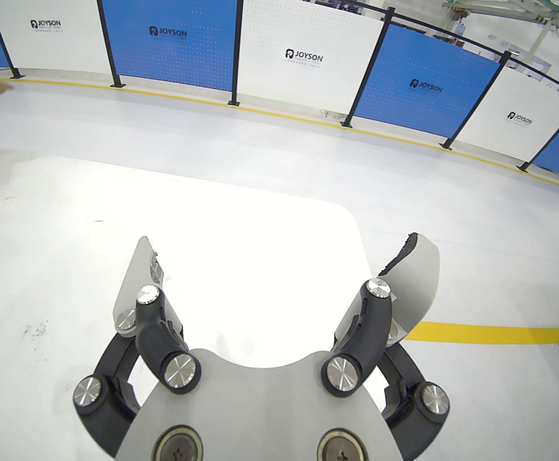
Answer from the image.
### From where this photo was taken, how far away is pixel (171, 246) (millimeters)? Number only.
314

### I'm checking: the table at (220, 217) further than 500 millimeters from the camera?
Nope.

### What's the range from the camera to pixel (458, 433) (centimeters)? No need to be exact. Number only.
82

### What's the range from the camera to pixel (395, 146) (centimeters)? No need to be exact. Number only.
261

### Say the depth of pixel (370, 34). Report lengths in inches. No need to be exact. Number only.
79

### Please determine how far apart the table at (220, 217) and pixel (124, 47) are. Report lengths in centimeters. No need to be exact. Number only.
297

